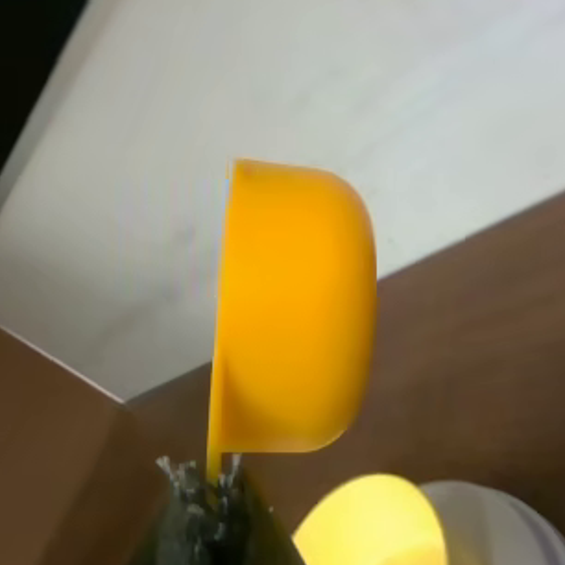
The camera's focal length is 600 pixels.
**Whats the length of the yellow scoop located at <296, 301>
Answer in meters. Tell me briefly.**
Judging from the image, the yellow scoop located at <296, 301> is about 0.05m long.

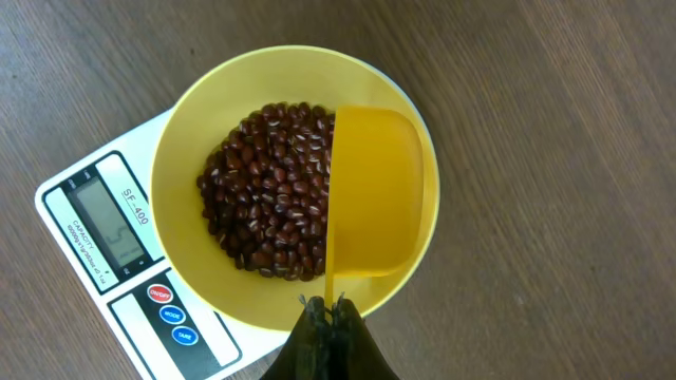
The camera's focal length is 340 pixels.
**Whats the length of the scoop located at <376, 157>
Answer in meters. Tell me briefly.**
Judging from the image, the scoop located at <376, 157> is about 0.05m long.

